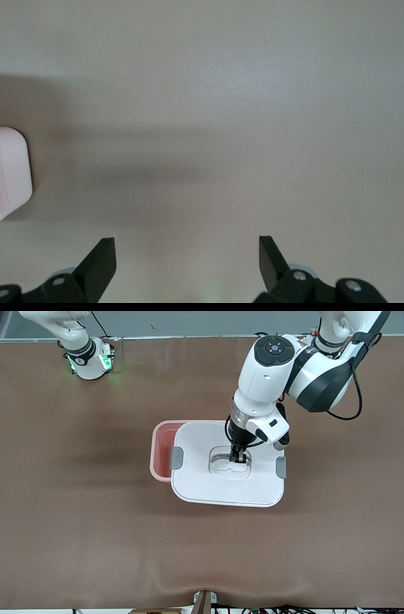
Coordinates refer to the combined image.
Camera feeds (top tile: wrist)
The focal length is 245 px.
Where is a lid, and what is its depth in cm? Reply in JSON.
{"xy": [13, 170], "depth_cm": 52.3}
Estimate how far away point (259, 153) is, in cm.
57.4
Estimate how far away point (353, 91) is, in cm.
53.8
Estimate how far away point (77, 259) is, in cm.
64.8
